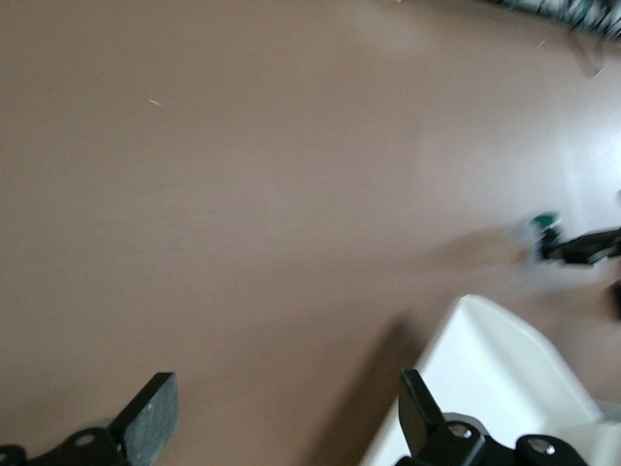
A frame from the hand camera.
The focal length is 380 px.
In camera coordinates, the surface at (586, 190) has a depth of 76.6 centimeters.
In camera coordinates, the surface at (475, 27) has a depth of 62.5 centimeters.
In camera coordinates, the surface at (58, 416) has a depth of 27.5 centimeters.
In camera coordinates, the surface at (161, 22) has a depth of 34.9 centimeters.
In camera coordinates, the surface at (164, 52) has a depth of 34.6 centimeters.
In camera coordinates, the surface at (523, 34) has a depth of 70.6 centimeters.
